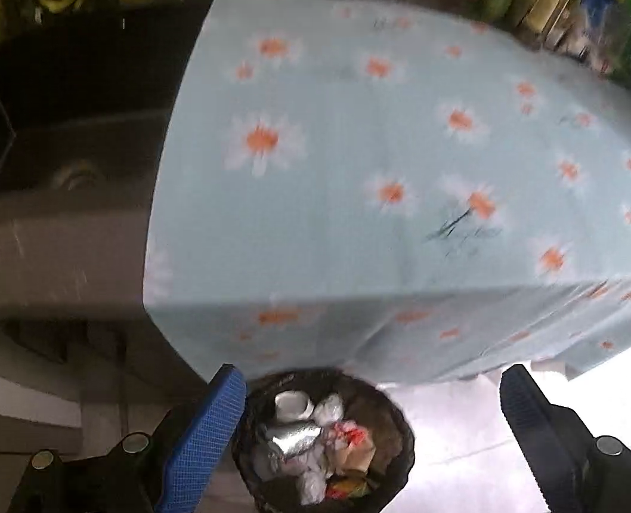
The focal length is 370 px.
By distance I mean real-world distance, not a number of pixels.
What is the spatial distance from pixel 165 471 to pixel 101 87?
569 mm

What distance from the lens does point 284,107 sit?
0.933 feet

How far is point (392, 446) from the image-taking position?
1.658 feet

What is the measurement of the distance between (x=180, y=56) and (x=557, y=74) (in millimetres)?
559

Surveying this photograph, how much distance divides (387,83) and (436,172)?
0.11m

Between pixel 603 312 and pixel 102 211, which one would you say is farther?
pixel 603 312

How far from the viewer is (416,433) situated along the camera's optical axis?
39.13 inches

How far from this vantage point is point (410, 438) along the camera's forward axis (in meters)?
0.48

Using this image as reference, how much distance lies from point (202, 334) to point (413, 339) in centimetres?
20.1

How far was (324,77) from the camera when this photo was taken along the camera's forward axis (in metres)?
0.31

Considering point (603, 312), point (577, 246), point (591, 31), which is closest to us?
point (577, 246)

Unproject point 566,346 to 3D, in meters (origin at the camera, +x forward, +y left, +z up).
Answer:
(0.612, -0.510, -0.184)

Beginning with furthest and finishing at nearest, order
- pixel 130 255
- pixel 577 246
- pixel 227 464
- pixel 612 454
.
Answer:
pixel 227 464 → pixel 577 246 → pixel 130 255 → pixel 612 454

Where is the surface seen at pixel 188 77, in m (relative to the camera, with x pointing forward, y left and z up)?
(0.287, 0.118, 0.157)

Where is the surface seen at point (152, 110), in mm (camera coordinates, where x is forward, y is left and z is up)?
(508, 261, 226)

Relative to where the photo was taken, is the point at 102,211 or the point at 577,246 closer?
the point at 102,211

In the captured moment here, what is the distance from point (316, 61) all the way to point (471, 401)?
43.71 inches

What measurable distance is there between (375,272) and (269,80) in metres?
0.20

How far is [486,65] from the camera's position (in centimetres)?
38.6

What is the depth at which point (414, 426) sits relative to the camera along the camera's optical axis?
3.295 feet

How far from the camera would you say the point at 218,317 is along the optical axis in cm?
22.3

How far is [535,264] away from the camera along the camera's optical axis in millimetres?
250

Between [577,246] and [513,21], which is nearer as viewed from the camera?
[577,246]
